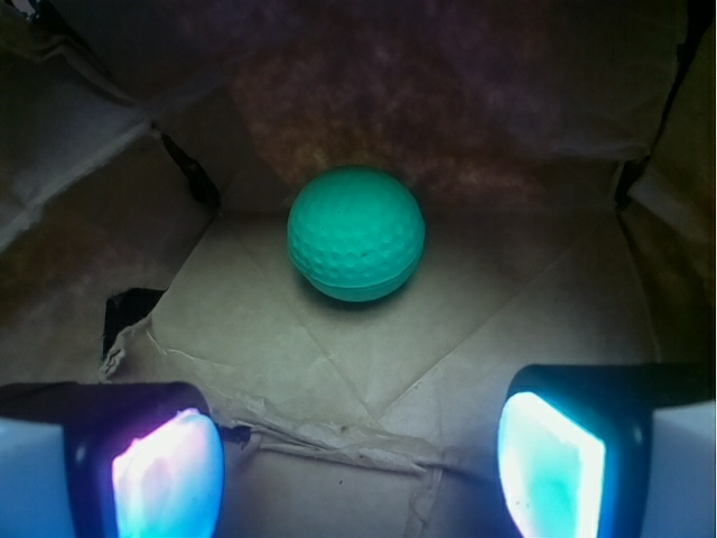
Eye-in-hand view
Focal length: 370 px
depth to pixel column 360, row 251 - 9.4 cm
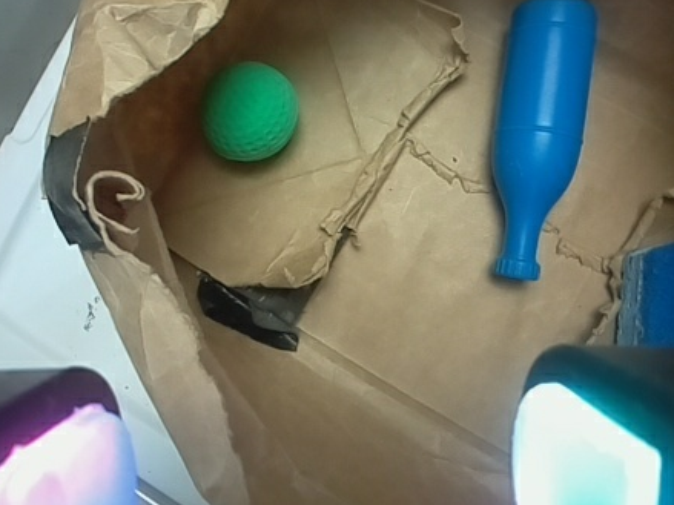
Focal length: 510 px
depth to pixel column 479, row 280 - 21.6 cm
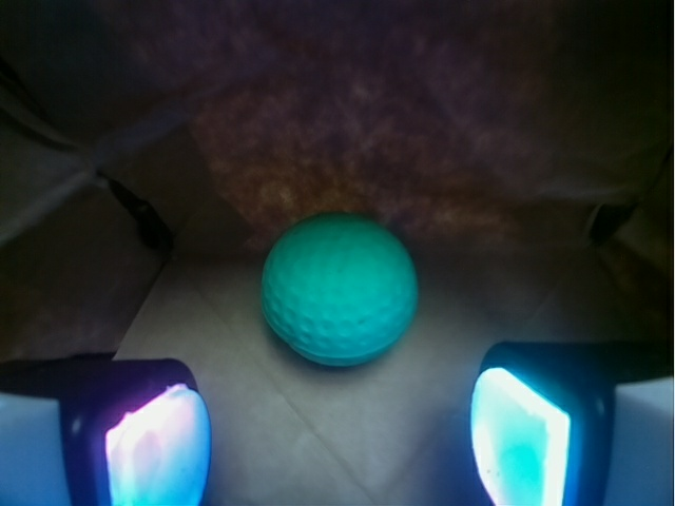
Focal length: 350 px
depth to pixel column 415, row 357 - 9.6 cm
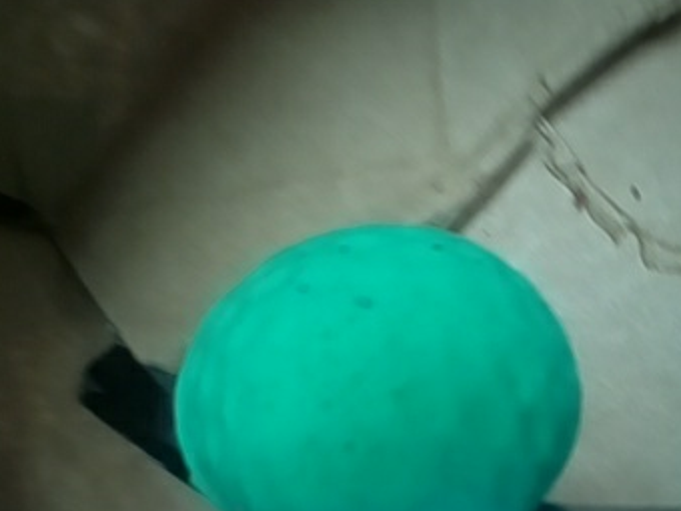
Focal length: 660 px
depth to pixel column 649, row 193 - 12.7 cm
